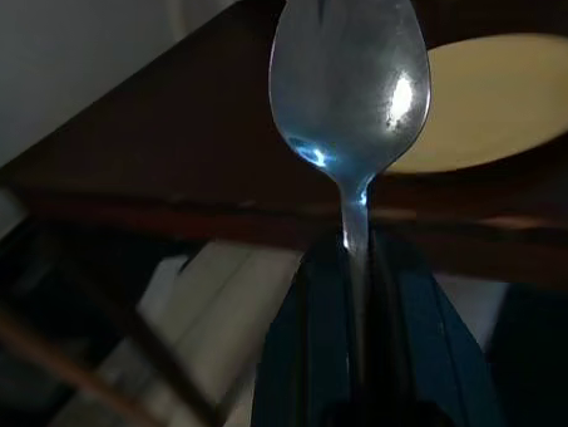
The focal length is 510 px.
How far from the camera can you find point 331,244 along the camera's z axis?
3.67 inches

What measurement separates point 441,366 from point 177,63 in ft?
2.806

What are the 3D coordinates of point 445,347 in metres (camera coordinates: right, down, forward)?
(0.023, 0.019, 0.072)

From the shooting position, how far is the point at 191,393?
0.930 m

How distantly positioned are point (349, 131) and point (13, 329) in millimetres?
930

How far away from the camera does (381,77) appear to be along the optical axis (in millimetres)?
117

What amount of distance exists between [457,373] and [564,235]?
0.233 m

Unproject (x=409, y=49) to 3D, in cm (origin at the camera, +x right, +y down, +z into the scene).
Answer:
(3.1, -4.0, 12.1)

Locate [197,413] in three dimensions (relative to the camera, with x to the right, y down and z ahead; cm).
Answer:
(-15.7, 36.4, 95.4)

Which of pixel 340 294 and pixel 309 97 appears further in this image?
pixel 309 97

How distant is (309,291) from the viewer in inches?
3.22

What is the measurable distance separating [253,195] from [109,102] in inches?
20.24

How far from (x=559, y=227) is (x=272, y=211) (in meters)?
0.202

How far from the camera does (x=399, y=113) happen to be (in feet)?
0.388

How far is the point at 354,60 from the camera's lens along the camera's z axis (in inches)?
4.60

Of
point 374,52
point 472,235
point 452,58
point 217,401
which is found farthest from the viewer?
point 217,401

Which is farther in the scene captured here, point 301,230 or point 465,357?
point 301,230

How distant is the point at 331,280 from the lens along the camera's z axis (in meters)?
0.083

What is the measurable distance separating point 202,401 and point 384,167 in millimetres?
922

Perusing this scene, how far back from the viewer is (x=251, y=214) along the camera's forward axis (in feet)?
1.347

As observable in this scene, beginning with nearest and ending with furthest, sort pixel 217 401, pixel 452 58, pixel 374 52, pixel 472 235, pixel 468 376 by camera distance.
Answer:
pixel 468 376 < pixel 374 52 < pixel 472 235 < pixel 452 58 < pixel 217 401

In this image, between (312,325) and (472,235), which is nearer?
(312,325)

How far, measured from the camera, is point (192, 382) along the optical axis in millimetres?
933
